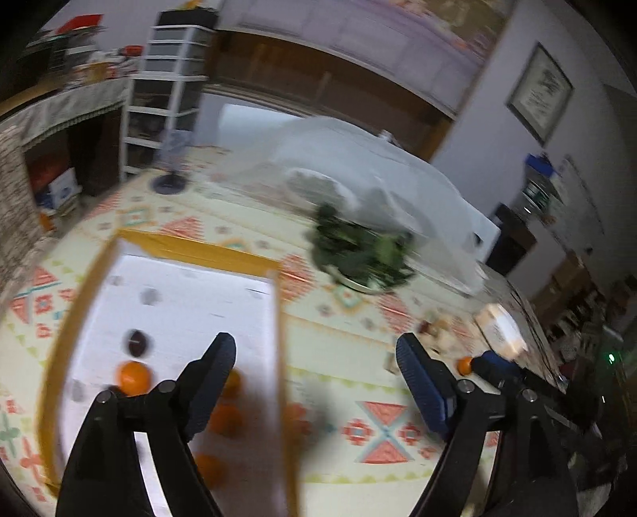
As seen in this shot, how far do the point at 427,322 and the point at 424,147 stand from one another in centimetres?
131.4

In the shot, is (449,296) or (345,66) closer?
(449,296)

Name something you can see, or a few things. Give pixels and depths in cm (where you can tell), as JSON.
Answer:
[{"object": "small box", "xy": [500, 330], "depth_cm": 40.4}, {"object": "clear mesh food cover", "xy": [358, 159]}]

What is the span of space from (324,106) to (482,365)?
147.1 centimetres

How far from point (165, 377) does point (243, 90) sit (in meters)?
1.531

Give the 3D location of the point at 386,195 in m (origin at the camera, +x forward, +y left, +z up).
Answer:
(0.551, -0.168, 0.177)

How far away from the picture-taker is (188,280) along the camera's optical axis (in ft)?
0.890

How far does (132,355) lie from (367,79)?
154.2cm

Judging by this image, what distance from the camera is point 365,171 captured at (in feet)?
1.714

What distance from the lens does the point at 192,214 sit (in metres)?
0.360

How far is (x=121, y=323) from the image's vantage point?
0.644ft

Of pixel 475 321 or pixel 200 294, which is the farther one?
pixel 475 321

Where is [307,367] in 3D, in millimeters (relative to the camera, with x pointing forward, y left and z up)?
(262, 10, -111)

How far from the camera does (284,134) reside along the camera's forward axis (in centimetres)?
43.0

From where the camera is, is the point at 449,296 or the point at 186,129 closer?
the point at 449,296

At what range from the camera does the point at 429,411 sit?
2.82 inches

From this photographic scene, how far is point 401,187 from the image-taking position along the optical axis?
20.79 inches

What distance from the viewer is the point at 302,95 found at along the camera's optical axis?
1.174 meters
